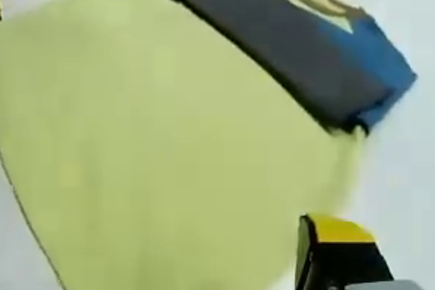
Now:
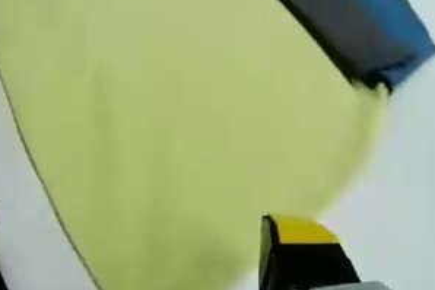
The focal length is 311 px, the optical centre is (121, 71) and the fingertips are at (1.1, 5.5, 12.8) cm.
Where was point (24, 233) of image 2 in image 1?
out of view
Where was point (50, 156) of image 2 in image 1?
[49, 225]
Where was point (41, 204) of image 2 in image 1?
[44, 270]
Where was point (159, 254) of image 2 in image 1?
out of view
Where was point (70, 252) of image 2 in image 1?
out of view
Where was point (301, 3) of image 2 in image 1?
[274, 59]
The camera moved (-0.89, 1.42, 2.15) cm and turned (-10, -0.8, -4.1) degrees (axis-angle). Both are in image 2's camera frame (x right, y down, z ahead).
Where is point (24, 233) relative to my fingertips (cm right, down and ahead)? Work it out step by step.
Same point in image 1: out of view, so can't triangulate
Estimated depth ≈ 14.2 cm
Right of the camera ≈ -5.1 cm
Down from the camera ≈ 8.5 cm
Offset = (right, down, depth) - fingertips = (-5.1, 8.5, 14.2) - (1.1, 5.5, 12.8) = (-6.2, 3.0, 1.4) cm
Is that point where the fingertips would close? no
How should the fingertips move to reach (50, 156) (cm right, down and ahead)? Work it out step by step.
Same point in image 1: (49, 225)
Lens distortion: too large to triangulate
Estimated depth ≈ 16.8 cm
Right of the camera ≈ -4.0 cm
Down from the camera ≈ 4.8 cm
Offset = (right, down, depth) - fingertips = (-4.0, 4.8, 16.8) - (1.1, 5.5, 12.8) = (-5.1, -0.7, 4.0) cm
Is that point where the fingertips would close? no
